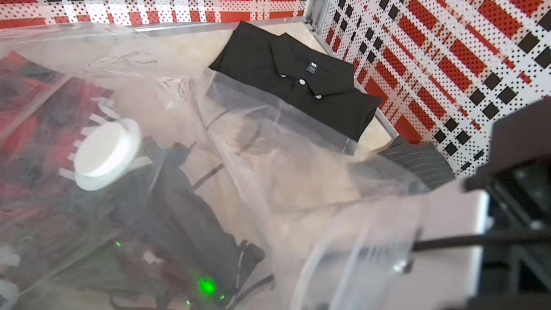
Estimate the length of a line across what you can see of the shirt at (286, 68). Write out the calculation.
Physical span ≈ 29.7 cm
Edges: (229, 40), (374, 113)
Span in the image = √((374 − 229)² + (113 − 40)²) = 162 px
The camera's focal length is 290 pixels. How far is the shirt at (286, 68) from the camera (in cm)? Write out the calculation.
Distance from the camera = focal length × physical span / span in the image = 290 × 29.7 / 162 = 53.2 cm
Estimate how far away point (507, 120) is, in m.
0.084
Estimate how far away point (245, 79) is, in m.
0.489
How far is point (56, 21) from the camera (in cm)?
48.2
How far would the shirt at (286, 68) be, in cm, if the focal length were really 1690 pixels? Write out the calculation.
Distance from the camera = focal length × physical span / span in the image = 1690 × 29.7 / 162 = 309.8 cm
